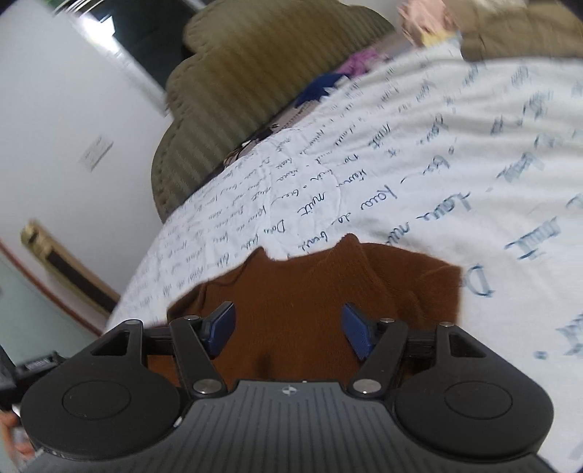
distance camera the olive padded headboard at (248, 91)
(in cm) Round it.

124 cm

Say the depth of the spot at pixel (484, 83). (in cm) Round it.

21 cm

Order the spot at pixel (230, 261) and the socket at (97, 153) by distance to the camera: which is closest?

the spot at pixel (230, 261)

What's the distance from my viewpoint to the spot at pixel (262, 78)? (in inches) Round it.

49 in

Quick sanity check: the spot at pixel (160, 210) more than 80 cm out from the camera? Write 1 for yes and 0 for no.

1

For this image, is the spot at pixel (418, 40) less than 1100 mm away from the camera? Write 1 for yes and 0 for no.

1

